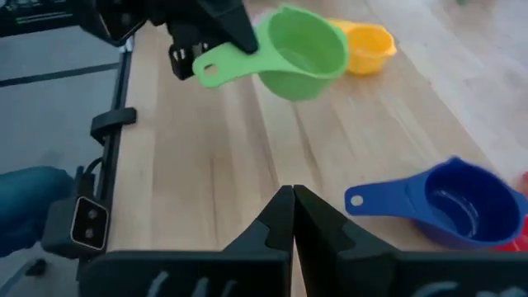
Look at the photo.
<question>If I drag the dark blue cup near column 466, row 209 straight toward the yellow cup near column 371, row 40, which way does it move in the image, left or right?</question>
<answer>left</answer>
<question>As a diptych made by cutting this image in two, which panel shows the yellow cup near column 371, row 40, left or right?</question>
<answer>right</answer>
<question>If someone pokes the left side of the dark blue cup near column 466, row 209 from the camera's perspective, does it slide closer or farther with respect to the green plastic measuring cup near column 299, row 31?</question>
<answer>farther</answer>
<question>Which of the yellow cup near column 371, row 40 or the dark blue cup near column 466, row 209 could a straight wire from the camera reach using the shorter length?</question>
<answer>the dark blue cup</answer>
